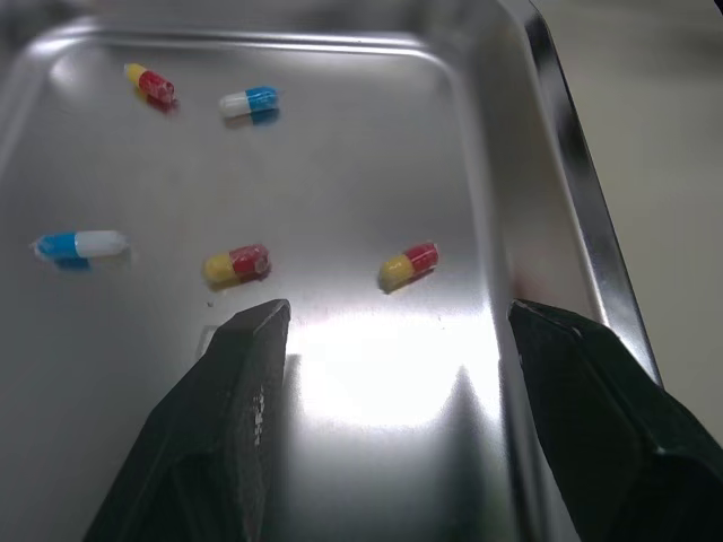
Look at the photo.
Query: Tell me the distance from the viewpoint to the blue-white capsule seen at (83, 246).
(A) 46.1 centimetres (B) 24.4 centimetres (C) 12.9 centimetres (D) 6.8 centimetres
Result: (C)
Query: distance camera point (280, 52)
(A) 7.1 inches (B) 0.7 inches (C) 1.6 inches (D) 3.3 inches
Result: (A)
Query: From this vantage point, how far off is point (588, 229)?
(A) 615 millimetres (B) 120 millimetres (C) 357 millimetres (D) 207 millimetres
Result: (B)
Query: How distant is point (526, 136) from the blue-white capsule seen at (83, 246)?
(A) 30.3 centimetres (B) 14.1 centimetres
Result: (B)
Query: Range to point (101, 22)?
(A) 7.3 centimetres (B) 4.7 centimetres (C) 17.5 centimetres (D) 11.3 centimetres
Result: (C)
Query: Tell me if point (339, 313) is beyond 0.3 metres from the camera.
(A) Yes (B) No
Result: (B)
